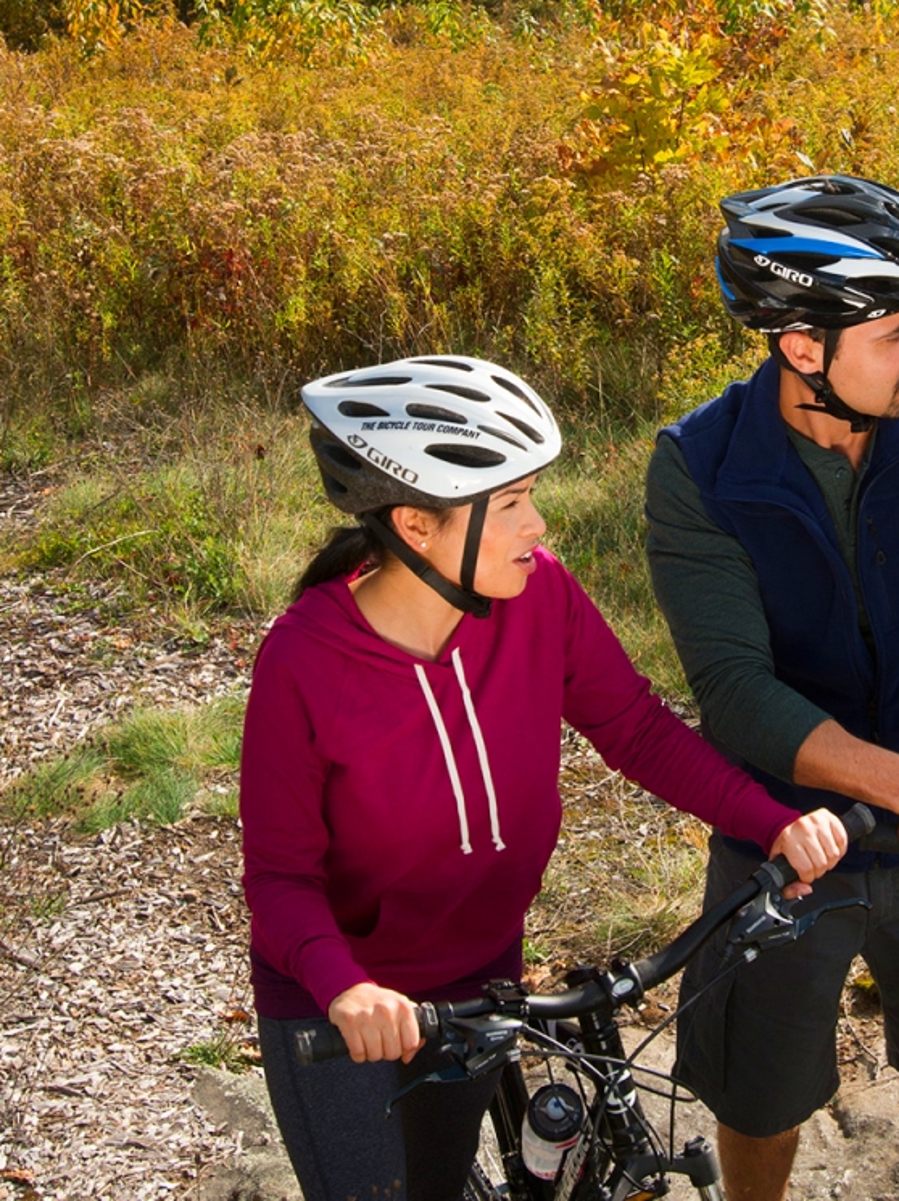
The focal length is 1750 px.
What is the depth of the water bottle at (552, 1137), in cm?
246.5
